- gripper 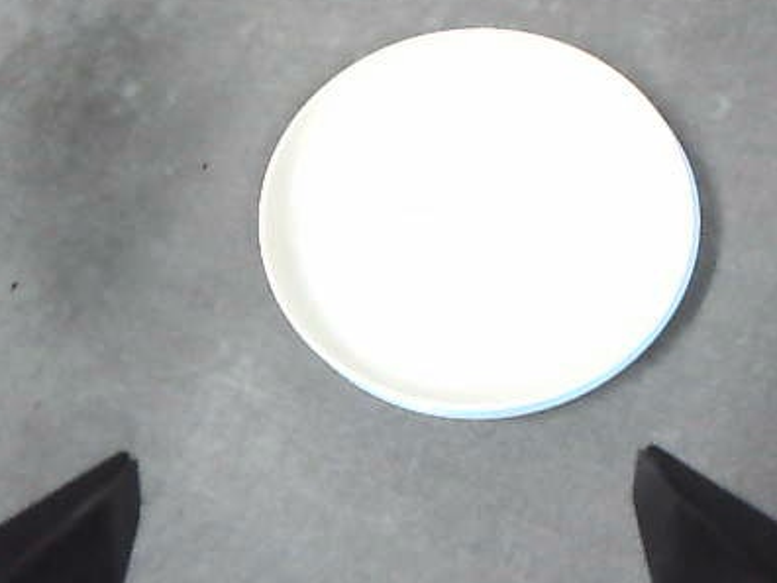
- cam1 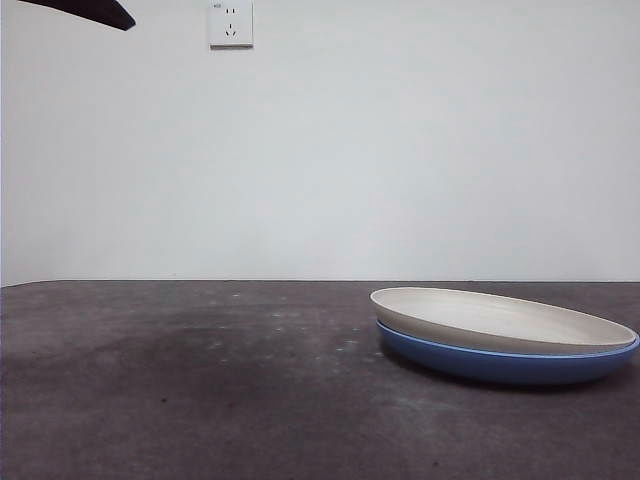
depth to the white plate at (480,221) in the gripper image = 445 millimeters
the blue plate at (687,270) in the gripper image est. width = 214 millimeters
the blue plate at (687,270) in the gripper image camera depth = 394 millimeters
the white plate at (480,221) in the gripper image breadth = 214 millimeters
